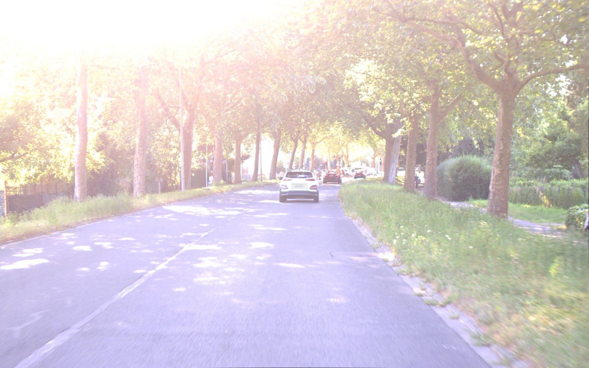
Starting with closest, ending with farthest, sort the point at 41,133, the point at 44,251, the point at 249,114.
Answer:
the point at 44,251
the point at 41,133
the point at 249,114

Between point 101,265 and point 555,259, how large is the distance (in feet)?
23.9

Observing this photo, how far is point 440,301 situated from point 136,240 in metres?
11.4

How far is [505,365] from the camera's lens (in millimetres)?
8317

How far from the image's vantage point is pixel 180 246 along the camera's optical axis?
68.7ft

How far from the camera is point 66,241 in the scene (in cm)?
2215

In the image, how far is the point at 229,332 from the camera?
32.7ft

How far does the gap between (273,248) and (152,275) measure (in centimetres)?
577

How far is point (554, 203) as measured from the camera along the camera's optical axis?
6486 centimetres

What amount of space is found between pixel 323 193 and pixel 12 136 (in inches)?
651

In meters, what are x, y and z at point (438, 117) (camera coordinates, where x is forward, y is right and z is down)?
(54.39, 7.54, -3.21)

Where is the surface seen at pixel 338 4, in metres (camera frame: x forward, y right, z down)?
(30.34, 1.33, -5.05)

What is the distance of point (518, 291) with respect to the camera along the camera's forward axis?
1150cm

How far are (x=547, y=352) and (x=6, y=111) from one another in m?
53.4

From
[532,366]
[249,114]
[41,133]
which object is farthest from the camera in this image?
[249,114]

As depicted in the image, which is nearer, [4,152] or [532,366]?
[532,366]

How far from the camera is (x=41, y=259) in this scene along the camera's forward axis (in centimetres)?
1781

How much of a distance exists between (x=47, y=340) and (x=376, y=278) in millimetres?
6581

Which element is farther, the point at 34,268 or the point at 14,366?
the point at 34,268

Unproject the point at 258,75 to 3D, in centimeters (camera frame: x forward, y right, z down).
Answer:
(7124, -231, -703)

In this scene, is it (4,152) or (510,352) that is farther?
(4,152)

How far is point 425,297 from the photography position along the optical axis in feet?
42.1

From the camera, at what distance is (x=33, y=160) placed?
173ft
